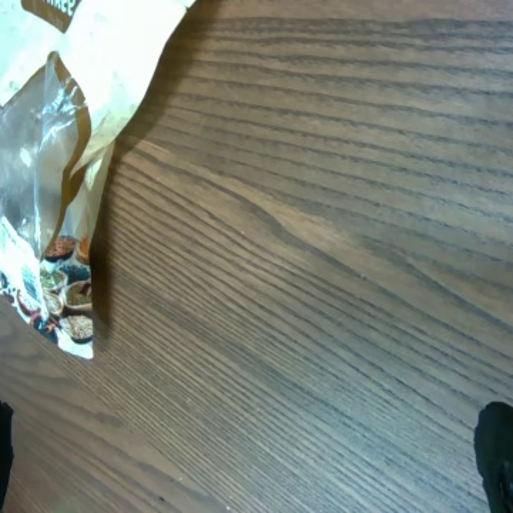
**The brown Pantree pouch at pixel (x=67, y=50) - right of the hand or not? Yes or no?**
no

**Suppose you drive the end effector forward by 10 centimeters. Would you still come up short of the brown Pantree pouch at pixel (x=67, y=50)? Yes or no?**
yes

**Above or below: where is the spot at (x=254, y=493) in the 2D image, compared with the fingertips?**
below

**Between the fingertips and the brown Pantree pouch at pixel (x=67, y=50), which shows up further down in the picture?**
the fingertips

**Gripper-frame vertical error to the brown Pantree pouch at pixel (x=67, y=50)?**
6.9 centimeters up

